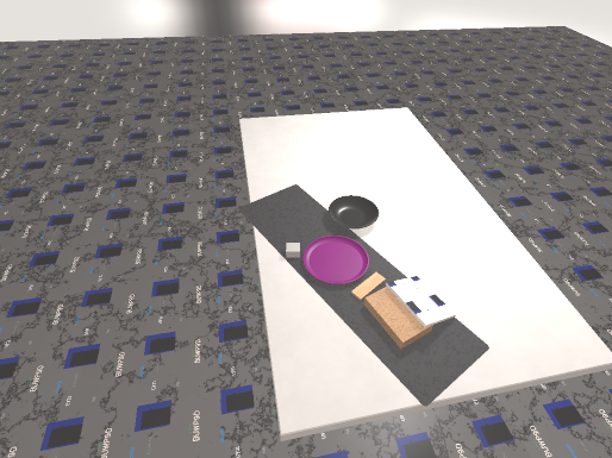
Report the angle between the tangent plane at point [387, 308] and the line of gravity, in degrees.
90

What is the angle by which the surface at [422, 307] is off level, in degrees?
19

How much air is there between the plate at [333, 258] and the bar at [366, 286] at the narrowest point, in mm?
12

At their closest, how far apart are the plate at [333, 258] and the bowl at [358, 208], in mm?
27

